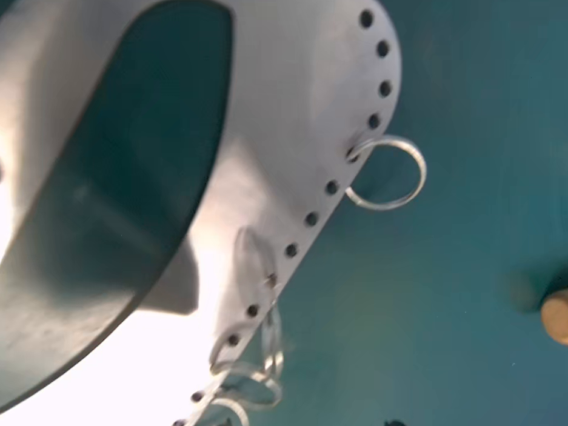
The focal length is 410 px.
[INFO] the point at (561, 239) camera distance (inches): 7
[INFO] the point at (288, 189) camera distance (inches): 4
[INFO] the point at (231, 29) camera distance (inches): 3
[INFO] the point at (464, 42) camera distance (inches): 4
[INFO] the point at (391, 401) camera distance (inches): 7
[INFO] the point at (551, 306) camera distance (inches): 7
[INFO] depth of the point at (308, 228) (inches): 5
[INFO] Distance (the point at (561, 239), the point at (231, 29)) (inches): 7
